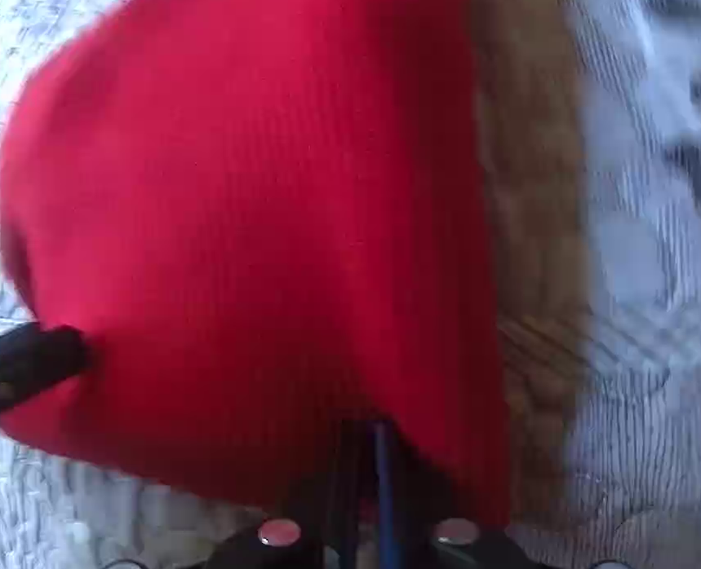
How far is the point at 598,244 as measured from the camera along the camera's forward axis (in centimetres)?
12.8

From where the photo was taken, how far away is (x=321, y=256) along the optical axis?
0.387 feet

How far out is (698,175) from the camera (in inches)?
4.70

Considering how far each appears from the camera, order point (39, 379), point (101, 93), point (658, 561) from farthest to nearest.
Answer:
point (101, 93), point (39, 379), point (658, 561)

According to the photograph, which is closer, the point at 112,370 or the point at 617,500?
the point at 617,500

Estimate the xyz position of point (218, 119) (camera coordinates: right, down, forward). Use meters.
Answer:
(-0.039, -0.049, 0.138)

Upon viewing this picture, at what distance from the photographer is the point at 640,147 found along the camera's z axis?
5.06 inches

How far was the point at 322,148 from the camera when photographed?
0.117 m

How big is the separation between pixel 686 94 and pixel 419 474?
138mm

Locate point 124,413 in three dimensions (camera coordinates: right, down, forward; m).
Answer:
(-0.069, 0.038, 0.137)

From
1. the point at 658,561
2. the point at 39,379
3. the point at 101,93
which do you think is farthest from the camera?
the point at 101,93

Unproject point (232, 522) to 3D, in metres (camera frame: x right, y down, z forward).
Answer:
(-0.039, 0.076, 0.145)

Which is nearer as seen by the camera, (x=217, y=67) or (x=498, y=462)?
(x=498, y=462)

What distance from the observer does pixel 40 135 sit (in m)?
0.187

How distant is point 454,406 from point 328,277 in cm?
4.1

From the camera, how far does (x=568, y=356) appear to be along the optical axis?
0.122 metres

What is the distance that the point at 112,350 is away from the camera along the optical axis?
5.65 inches

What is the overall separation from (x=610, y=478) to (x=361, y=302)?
0.079m

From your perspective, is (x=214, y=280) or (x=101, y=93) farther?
(x=101, y=93)

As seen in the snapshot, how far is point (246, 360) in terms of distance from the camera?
0.407 ft

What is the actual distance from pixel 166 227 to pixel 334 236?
0.186 ft

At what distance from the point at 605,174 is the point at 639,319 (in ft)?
0.144

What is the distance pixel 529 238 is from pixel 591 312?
0.090ft
